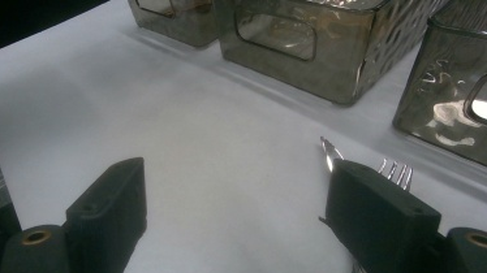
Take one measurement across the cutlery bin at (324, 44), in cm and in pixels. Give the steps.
Actual size: about 16.4 cm
Edges: (223, 52), (405, 52)
Size in pixels = 405 - 223 = 182 px
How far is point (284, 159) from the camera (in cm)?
20.4
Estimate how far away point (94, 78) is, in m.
0.332
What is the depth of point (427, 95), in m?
0.170
